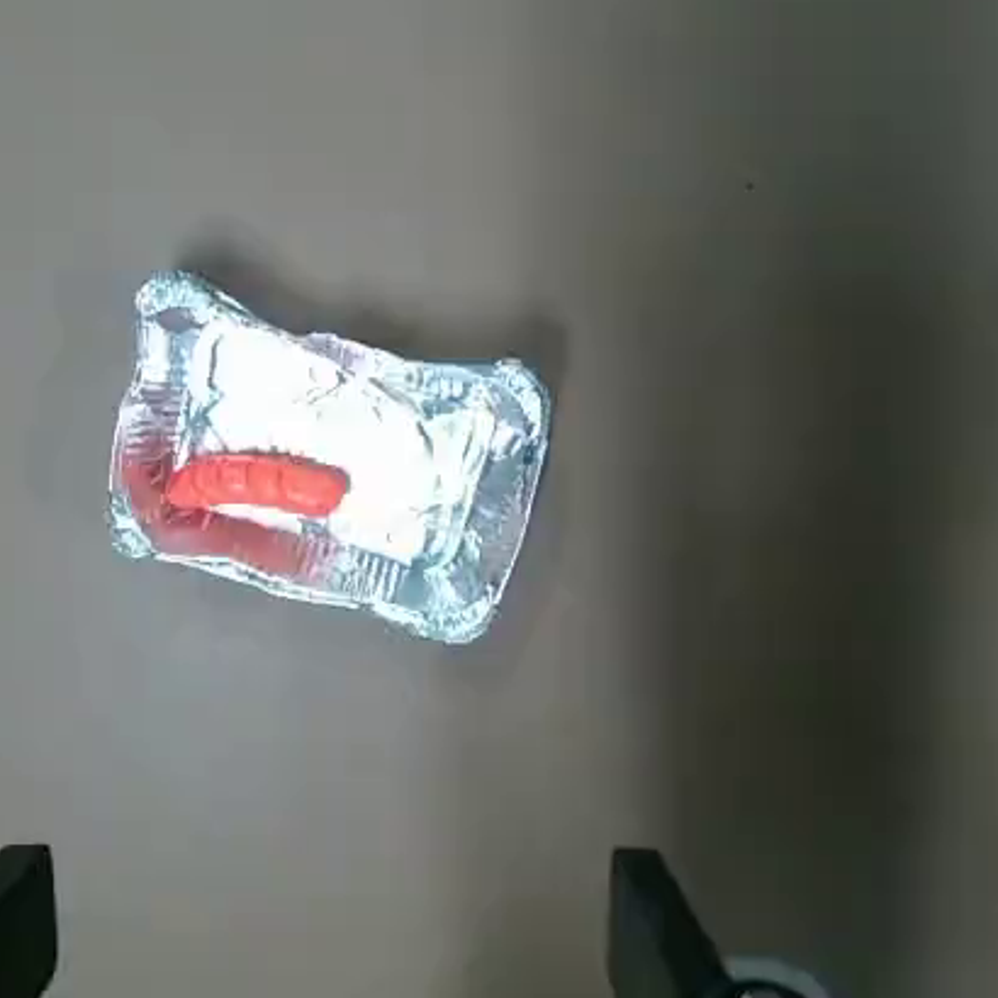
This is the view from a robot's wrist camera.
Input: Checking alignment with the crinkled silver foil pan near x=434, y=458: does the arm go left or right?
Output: right
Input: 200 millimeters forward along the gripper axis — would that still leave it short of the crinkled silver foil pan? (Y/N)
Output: Y
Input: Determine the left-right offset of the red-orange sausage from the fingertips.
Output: left 85 millimeters
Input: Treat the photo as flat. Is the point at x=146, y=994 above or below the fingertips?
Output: below
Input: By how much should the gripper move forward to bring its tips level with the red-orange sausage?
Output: approximately 386 millimeters
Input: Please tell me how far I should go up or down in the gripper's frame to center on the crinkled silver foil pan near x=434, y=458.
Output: up 57 millimeters
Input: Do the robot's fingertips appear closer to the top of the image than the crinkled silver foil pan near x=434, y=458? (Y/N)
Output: N
